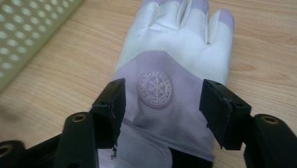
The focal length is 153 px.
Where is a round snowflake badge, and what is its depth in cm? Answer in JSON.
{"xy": [154, 87], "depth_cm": 11.6}
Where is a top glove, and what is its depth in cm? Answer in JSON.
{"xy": [175, 52], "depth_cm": 13.0}
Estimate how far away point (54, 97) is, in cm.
20.7
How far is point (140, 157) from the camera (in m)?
0.100
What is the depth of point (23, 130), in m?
0.191
